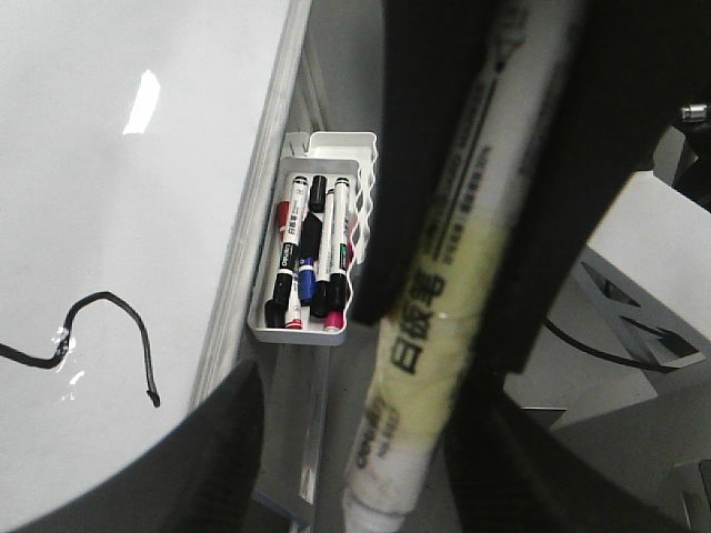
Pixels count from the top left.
How far should the hand move laterally to line up with the marker @ <300, 188>?

4.9 centimetres left.

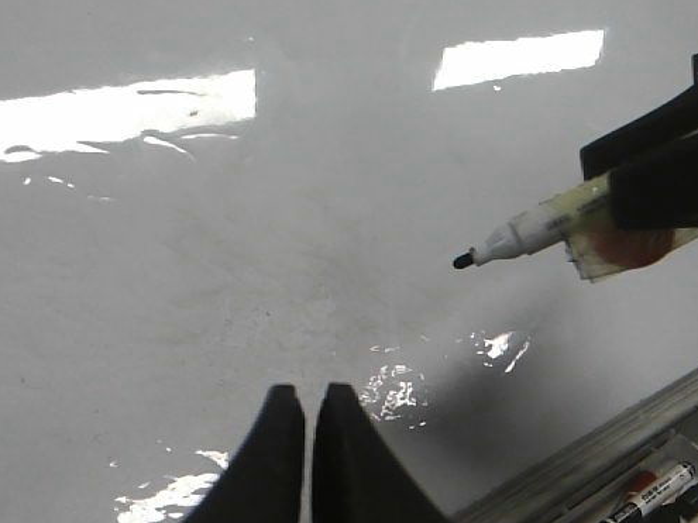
How far should the hand move laterally to line up with the glossy white whiteboard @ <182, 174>?

5.3 centimetres left.

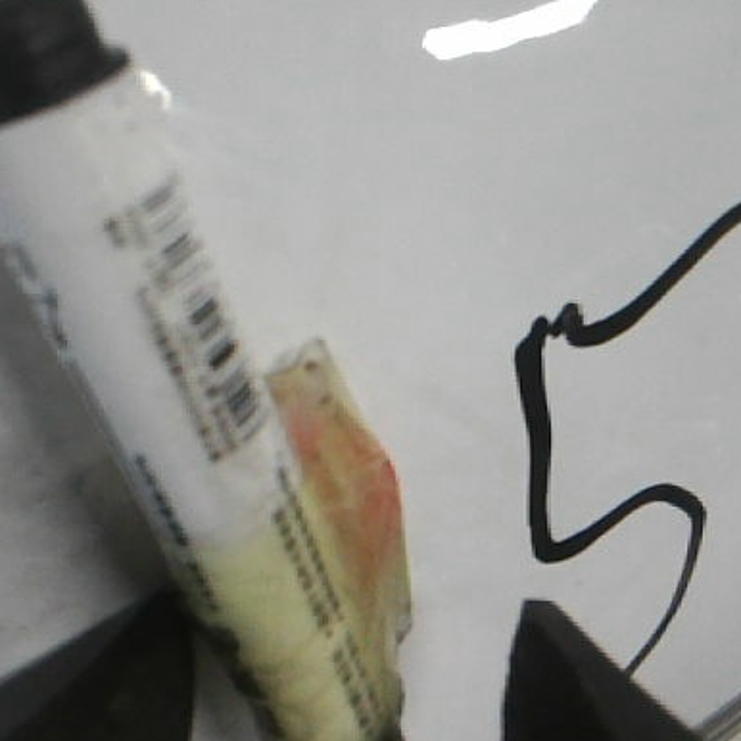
How far should the hand move laterally to line up with the glossy white whiteboard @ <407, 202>?

0.7 centimetres right.

